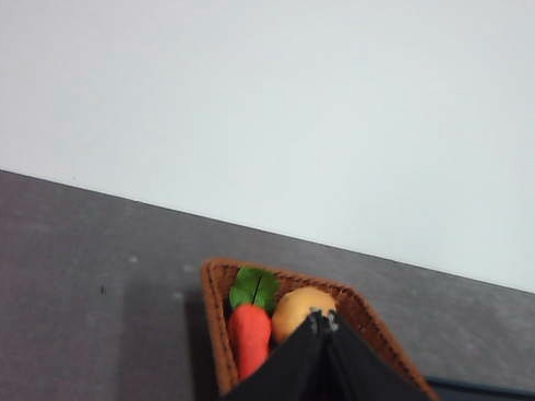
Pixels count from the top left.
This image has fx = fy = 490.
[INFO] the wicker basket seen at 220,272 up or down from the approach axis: down
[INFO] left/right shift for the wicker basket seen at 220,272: 108 millimetres left
